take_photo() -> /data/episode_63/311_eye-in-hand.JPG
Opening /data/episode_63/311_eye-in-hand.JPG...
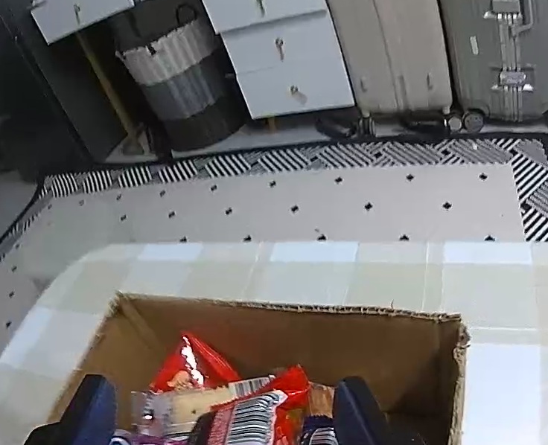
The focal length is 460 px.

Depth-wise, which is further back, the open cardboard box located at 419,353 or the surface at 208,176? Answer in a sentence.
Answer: Between the open cardboard box located at 419,353 and the surface at 208,176, the more distant from the lens is the surface at 208,176.
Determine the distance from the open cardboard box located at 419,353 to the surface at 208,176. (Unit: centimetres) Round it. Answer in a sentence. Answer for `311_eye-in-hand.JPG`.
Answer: The vector from the open cardboard box located at 419,353 to the surface at 208,176 has a length of 132 cm.
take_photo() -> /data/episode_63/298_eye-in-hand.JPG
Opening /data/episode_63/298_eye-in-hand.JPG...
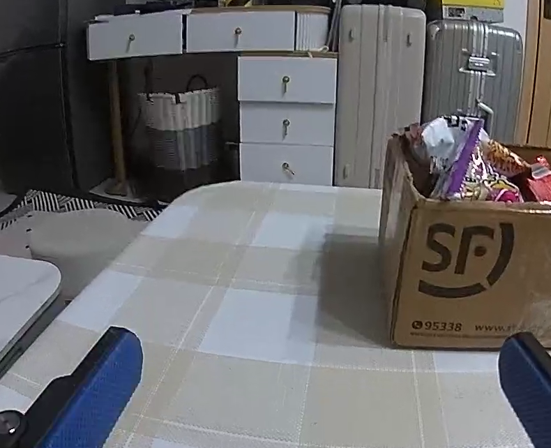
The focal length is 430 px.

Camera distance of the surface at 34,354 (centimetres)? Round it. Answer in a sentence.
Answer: The surface at 34,354 has a depth from the camera of 24 cm.
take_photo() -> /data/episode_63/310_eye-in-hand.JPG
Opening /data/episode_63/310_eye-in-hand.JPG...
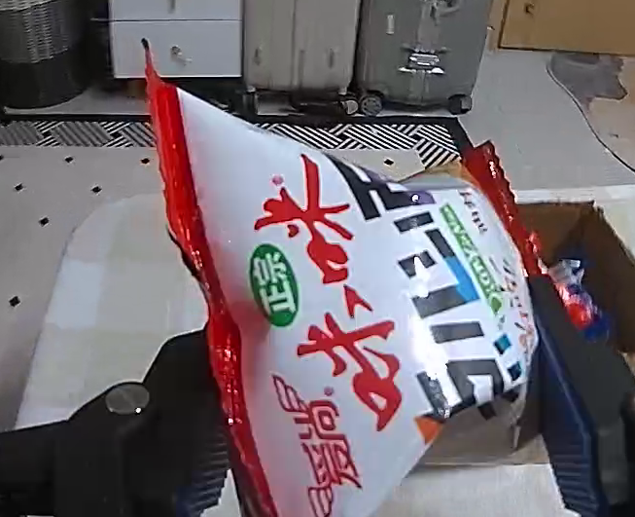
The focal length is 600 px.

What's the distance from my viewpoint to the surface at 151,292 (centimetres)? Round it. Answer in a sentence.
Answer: From the lens, the surface at 151,292 is about 55 cm away.
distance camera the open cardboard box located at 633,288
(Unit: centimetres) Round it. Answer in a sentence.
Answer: The distance between the lens and the open cardboard box located at 633,288 is 46 cm.
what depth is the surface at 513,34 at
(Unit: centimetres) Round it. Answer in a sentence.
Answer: The camera's distance to the surface at 513,34 comes out to 210 cm.
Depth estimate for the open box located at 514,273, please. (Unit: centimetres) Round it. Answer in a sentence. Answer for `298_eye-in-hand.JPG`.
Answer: The open box located at 514,273 is at a depth of 23 cm.
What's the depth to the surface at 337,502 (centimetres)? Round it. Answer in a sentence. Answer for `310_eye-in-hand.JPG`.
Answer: The surface at 337,502 has a depth from the camera of 9 cm.
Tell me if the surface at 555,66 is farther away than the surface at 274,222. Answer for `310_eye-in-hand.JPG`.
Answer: yes
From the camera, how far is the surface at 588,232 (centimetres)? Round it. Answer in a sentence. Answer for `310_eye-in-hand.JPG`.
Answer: The camera is separated from the surface at 588,232 by 53 cm.
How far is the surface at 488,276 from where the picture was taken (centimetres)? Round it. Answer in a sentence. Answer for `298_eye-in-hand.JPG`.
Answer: Along the camera's viewing axis, the surface at 488,276 is 23 cm out.
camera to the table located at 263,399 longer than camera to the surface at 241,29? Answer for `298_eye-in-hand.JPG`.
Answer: no
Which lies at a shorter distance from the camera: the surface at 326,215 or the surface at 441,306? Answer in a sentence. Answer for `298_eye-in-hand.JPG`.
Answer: Of the two, the surface at 326,215 and the surface at 441,306, the one nearest the camera is the surface at 441,306.
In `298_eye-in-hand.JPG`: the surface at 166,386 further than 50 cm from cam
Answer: no
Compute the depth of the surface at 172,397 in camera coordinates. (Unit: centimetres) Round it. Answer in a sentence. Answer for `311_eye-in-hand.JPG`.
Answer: As far as I can tell, the surface at 172,397 is 22 cm from the camera.
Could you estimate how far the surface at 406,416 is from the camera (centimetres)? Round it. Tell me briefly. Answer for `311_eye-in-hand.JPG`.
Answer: The depth of the surface at 406,416 is 23 cm.
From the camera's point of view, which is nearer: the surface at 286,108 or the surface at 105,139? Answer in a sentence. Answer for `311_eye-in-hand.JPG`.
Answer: Looking at the surface at 286,108 and the surface at 105,139, the camera sits closer to the surface at 286,108.
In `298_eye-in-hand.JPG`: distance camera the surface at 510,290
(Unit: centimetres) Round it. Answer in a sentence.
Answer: The range from the camera to the surface at 510,290 is 23 cm.
